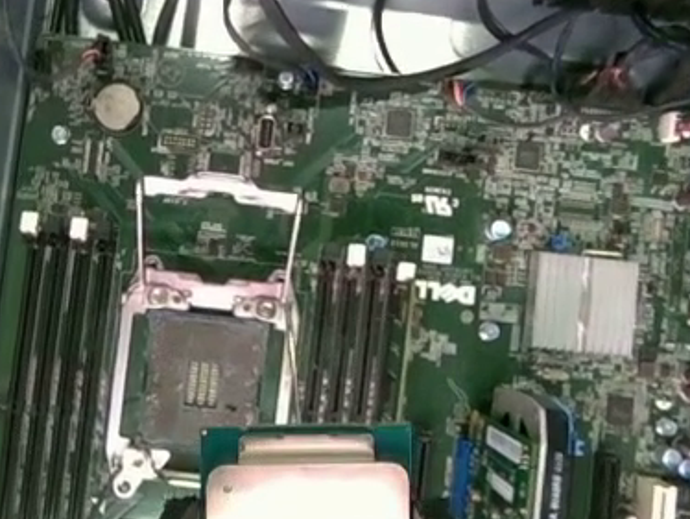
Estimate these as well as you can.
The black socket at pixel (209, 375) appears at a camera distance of 12.2 inches.
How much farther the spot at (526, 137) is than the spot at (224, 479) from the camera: 7.1 inches.
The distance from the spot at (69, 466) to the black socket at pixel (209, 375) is 2.8 inches.
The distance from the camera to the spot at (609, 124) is 13.1 inches.
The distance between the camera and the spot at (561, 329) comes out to 12.7 inches.
